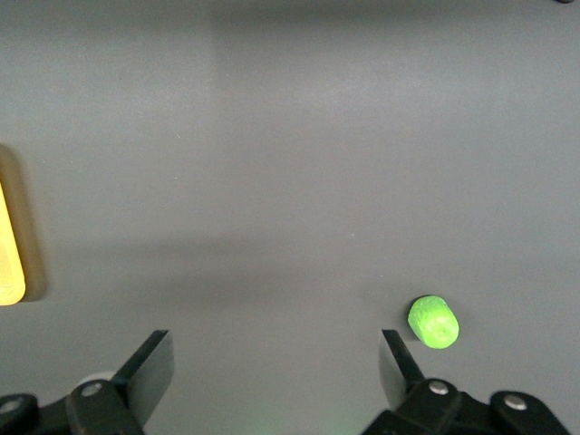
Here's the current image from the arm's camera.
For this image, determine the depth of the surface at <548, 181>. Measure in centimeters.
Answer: 54.2 cm
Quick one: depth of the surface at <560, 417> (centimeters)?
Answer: 63.6 cm
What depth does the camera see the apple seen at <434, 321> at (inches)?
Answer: 20.9 in
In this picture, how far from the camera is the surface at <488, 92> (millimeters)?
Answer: 513 mm
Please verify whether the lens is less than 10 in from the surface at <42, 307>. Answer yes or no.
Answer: no
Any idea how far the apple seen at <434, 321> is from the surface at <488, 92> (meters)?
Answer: 0.350 m
